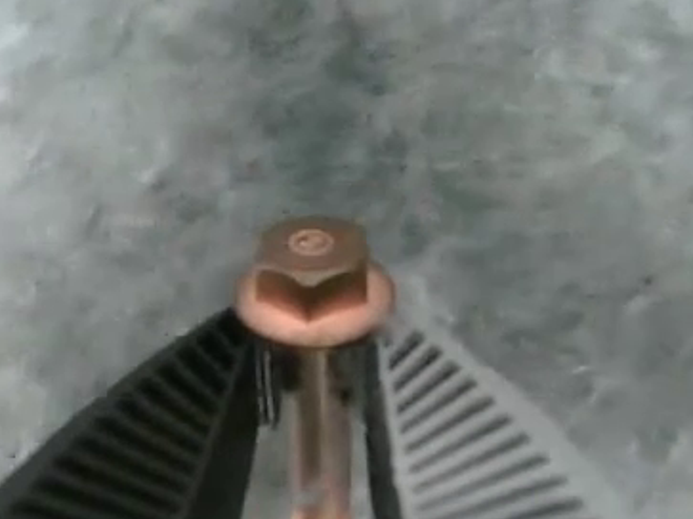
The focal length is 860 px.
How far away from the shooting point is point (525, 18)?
15.5 cm

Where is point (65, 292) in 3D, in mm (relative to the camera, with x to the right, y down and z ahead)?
(-62, 7, 191)

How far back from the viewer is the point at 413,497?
0.309 feet

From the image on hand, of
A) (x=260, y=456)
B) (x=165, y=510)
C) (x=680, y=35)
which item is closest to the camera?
(x=165, y=510)

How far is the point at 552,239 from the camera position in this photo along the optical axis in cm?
17.5

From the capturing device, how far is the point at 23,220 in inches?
7.22

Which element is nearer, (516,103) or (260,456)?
(516,103)

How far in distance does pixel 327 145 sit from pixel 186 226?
0.116 ft

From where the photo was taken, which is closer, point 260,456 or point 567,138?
point 567,138

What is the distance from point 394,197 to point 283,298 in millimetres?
58

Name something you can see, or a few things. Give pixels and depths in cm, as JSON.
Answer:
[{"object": "copper bolt", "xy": [314, 290], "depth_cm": 11.9}]

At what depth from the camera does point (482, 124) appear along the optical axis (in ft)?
0.54

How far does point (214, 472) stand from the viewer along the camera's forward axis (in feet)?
0.34

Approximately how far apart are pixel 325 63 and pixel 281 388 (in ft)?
0.22

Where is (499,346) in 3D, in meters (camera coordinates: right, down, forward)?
(0.033, 0.018, 0.187)

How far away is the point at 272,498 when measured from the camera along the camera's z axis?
21.1 cm

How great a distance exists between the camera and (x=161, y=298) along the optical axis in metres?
0.19
